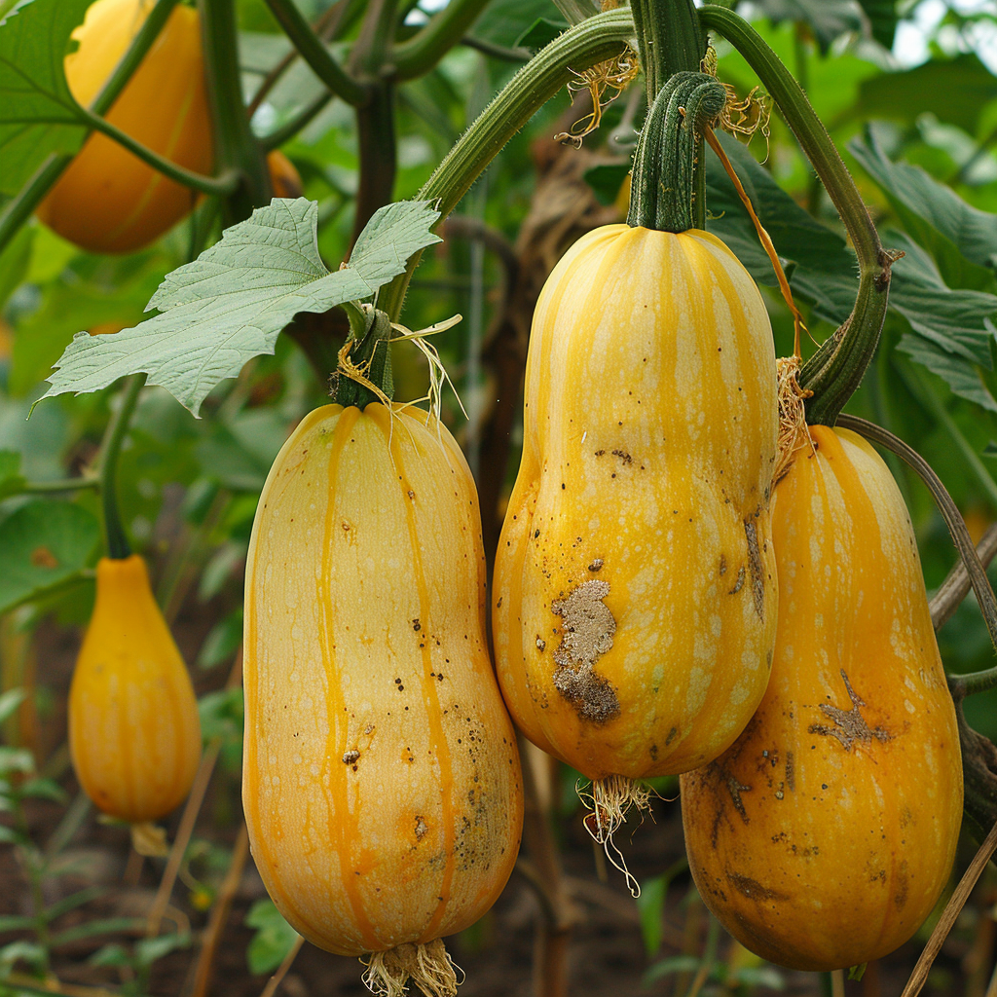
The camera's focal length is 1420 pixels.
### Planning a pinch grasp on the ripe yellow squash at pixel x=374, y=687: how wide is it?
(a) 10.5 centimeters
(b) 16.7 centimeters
a

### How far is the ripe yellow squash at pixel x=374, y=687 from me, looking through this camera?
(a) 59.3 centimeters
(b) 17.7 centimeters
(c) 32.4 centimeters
a

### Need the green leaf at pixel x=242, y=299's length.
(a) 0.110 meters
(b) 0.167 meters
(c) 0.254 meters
b

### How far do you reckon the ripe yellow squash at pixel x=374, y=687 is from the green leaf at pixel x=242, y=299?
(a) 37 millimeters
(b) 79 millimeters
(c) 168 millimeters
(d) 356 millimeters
c

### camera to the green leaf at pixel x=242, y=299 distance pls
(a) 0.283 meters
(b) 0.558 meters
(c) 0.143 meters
b

